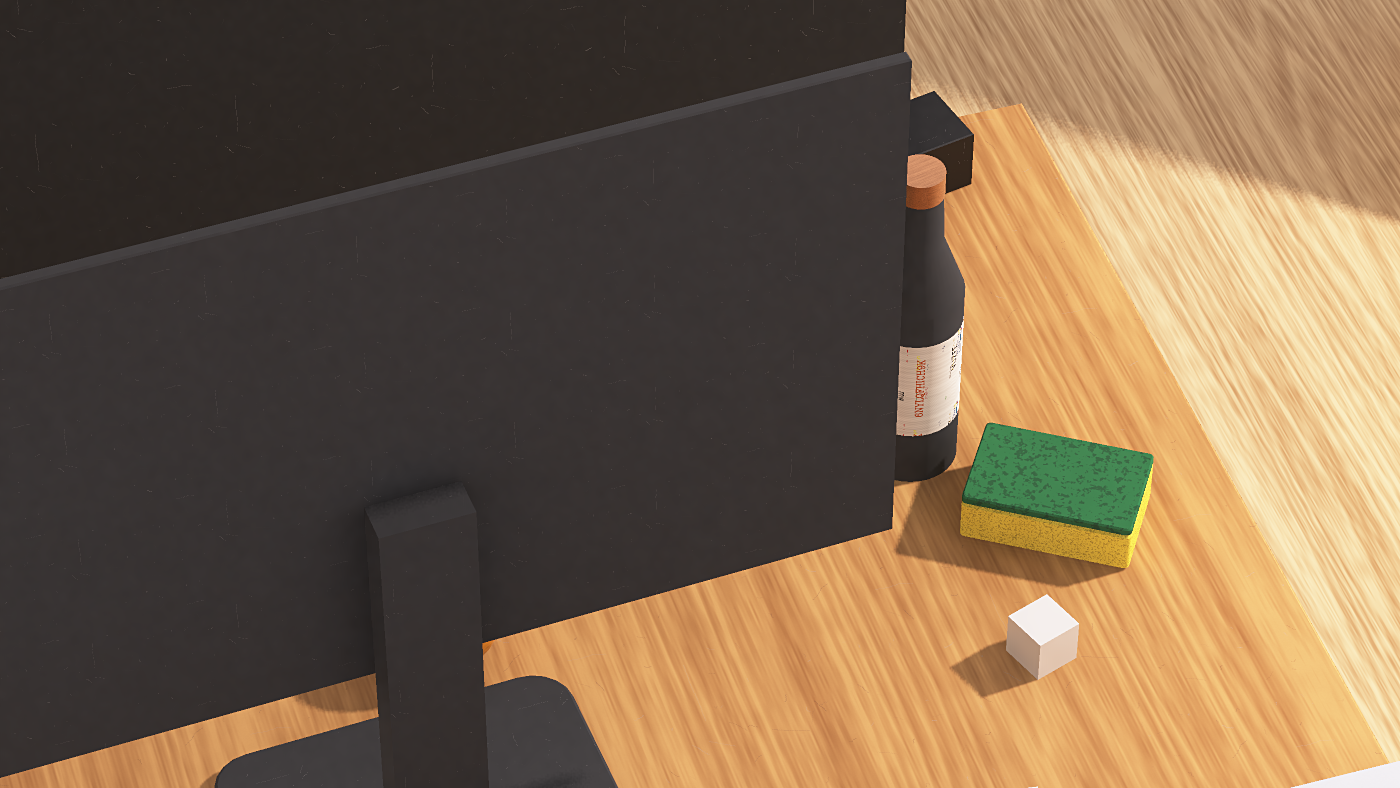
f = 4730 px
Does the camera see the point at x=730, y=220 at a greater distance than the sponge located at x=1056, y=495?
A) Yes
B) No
B)
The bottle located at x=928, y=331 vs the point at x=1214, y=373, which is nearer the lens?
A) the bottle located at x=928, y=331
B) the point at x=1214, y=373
A)
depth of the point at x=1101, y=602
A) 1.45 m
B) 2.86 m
B)
